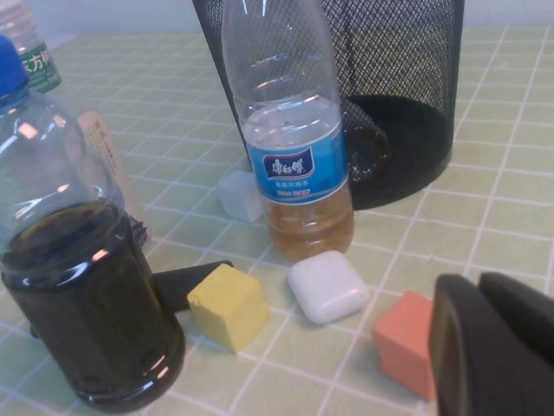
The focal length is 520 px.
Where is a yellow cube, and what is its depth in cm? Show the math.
Position in the image: (229, 309)
Opposite edges: (204, 280), (256, 332)
Apparent size = √((256 − 204)² + (332 − 280)²) = 74 px
Real size ≈ 5.5 cm
Distance = focal length × real size / apparent size = 520 × 5.5 / 74 = 38.6 cm
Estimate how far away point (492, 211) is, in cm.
46.5
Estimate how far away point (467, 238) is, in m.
0.444
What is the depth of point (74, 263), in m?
0.280
